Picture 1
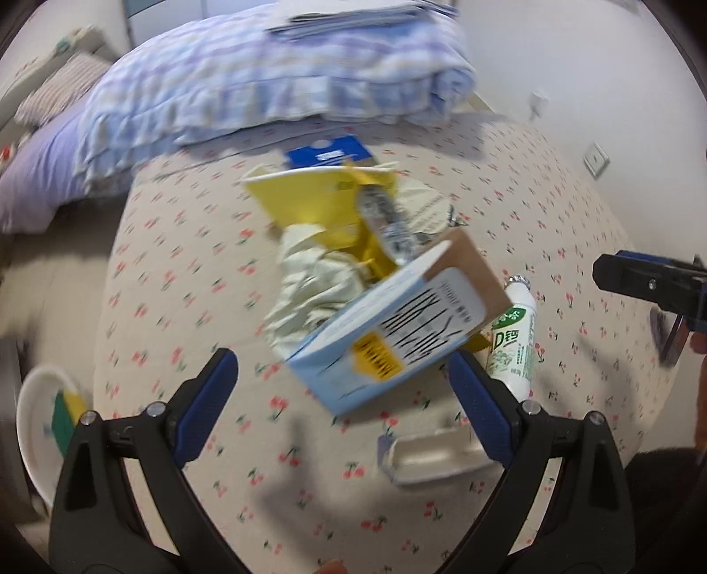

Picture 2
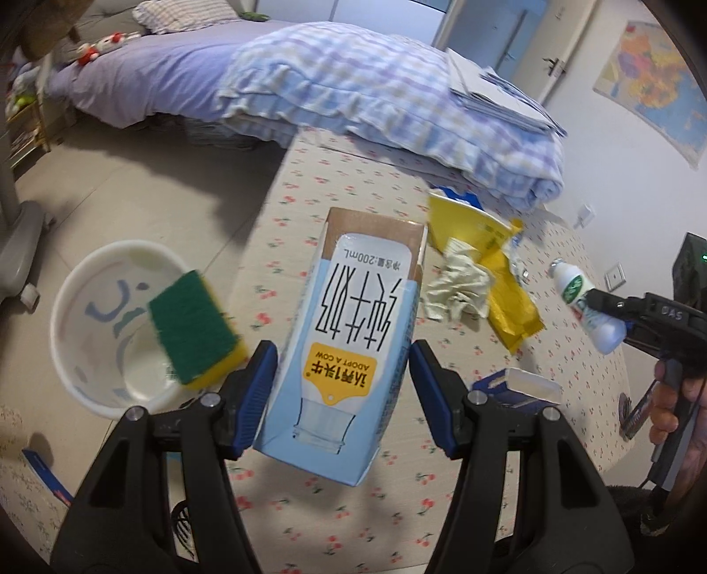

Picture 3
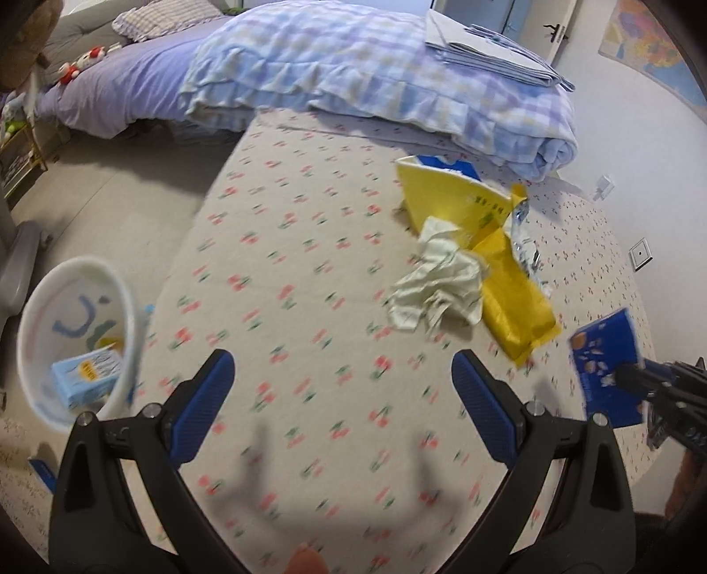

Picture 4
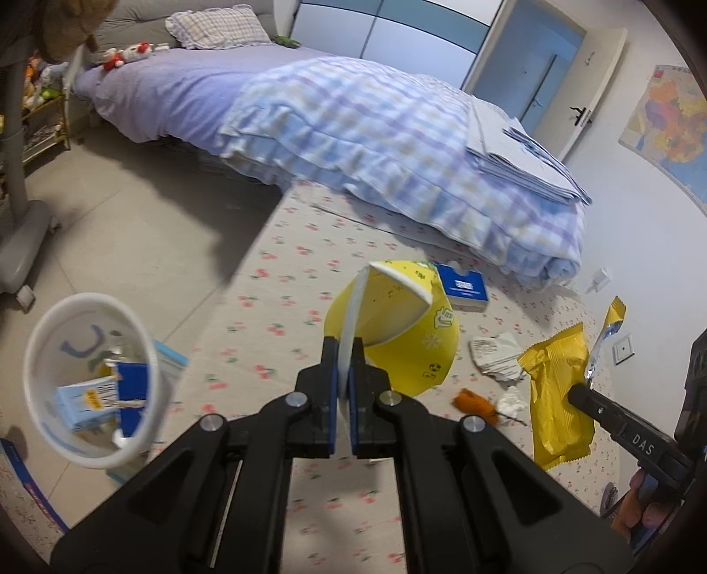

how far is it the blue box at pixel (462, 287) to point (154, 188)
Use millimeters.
It's about 949 mm.
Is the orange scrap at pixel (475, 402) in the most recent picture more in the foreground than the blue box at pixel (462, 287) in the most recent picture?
yes
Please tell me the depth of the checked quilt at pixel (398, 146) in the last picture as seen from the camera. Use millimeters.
Its depth is about 363 mm.
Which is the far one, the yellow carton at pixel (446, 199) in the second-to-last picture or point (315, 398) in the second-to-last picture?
I'd go with the yellow carton at pixel (446, 199) in the second-to-last picture.
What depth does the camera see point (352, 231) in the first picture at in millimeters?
Point (352, 231) in the first picture sits about 216 mm away.
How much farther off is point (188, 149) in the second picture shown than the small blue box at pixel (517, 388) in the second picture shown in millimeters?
598 mm farther.
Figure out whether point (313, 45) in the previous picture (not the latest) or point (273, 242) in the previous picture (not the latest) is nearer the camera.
Point (273, 242) in the previous picture (not the latest) is in front.
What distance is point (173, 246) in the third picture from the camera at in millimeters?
Its depth is about 566 mm.
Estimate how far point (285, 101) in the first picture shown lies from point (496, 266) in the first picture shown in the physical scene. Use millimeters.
Roughly 295 mm in a straight line.
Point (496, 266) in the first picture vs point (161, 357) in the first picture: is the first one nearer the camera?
no
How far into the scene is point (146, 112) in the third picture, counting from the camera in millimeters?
485 mm from the camera.
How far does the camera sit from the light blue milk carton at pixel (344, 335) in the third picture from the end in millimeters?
Roughly 104 mm from the viewpoint.
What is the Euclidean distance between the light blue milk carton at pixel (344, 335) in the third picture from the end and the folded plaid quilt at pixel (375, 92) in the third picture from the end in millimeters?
About 431 mm, straight-line.
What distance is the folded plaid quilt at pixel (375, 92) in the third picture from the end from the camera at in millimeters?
Roughly 375 mm.
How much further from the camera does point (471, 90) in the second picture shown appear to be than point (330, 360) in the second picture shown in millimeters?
237 mm behind.
